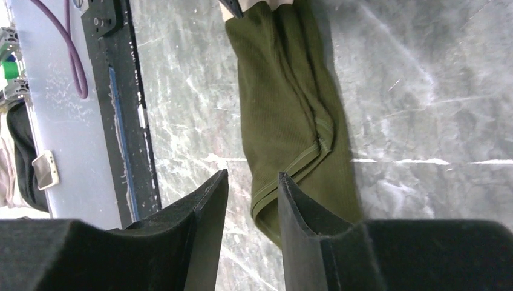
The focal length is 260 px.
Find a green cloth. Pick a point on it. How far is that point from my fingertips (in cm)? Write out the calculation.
Where the fingertips would meet: pixel (251, 177), depth ≈ 14.9 cm
Green cloth: pixel (293, 119), depth ≈ 19.5 cm
Ahead = object depth - fingertip depth = 19.5 - 14.9 = 4.6 cm
Right of the fingertips ≈ 2.9 cm
Down from the fingertips ≈ -3.7 cm
Straight-line distance = sqrt(ahead^2 + right^2 + down^2) = sqrt(4.6^2 + 2.9^2 + (-3.7)^2) = 6.6 cm
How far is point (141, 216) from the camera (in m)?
0.389
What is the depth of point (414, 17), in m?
0.152
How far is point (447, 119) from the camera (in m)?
0.150
